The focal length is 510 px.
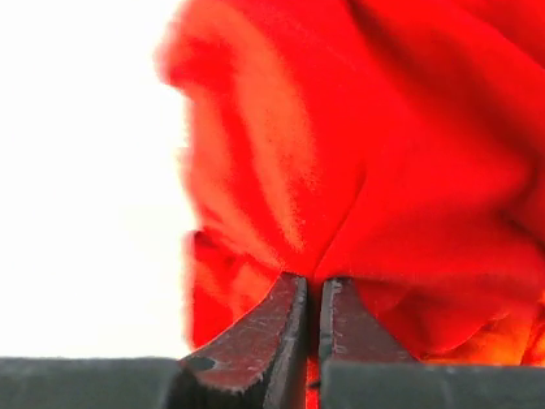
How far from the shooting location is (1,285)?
51.5 centimetres

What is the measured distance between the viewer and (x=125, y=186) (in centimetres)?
47.9

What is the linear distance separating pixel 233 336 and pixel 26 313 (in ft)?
1.538

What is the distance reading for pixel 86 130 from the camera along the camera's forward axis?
46.3 centimetres

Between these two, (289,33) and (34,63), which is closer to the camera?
(289,33)

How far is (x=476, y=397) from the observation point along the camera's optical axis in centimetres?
3.1

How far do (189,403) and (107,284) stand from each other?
0.455 m

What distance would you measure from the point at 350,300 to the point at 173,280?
354 millimetres

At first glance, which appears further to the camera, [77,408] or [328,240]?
[328,240]

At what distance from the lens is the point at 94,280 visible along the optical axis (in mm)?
475

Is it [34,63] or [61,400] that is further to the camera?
[34,63]

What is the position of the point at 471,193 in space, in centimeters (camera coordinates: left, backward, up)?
(-6.6, -16.2, 0.4)

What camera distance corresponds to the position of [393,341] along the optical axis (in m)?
0.085

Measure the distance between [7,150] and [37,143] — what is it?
0.022m

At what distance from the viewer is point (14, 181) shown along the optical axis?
1.556 feet

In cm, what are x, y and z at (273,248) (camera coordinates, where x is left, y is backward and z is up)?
(-0.1, -14.6, -1.2)

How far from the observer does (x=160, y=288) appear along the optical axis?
44.7cm

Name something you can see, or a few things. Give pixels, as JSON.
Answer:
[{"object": "red t-shirt", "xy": [405, 119]}]
